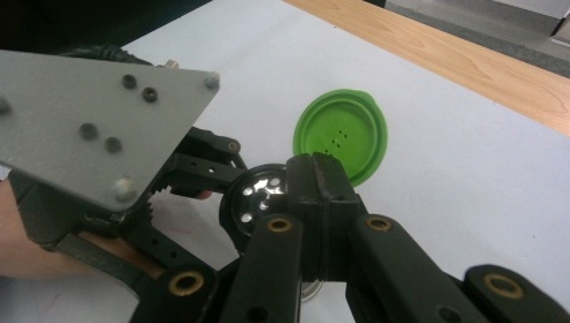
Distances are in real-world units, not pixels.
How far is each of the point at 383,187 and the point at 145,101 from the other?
0.192 meters

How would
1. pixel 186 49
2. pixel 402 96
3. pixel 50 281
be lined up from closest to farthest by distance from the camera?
pixel 50 281, pixel 402 96, pixel 186 49

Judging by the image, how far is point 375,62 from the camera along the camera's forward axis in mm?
311

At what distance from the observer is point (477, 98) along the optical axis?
26.5 centimetres

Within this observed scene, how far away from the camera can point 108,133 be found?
0.234 feet

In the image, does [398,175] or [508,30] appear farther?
[508,30]

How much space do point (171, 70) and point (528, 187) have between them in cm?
25.1

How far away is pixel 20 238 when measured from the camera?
138mm

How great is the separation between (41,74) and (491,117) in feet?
0.984

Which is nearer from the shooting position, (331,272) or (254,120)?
(331,272)

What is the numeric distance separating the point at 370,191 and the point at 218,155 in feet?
0.407

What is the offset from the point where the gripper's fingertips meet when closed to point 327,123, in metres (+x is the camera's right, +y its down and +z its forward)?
(0.009, -0.023, 0.012)

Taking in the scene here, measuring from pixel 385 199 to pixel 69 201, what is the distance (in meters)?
0.195

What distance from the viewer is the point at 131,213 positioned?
0.110 m

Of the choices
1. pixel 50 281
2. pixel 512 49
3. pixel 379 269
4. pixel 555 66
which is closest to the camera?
pixel 379 269

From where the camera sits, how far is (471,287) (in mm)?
62

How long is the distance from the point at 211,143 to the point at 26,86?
0.321 feet

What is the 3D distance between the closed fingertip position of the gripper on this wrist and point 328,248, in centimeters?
3.1

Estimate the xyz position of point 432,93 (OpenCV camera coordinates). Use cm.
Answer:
(14.0, -6.4, 27.6)

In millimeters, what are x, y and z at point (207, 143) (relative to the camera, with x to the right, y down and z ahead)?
(-42, -10, 159)

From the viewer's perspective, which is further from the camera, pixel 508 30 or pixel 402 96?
pixel 508 30

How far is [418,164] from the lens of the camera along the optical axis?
9.26 inches

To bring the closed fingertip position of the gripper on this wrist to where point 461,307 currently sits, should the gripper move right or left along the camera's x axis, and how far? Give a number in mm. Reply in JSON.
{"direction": "right", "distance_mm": 23}

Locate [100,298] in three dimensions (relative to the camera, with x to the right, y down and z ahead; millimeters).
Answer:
(-131, 98, 207)

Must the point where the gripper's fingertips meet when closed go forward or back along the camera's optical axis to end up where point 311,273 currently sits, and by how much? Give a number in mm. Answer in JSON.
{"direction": "back", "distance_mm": 23}

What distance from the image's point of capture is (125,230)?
0.109m

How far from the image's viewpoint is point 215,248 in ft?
0.713
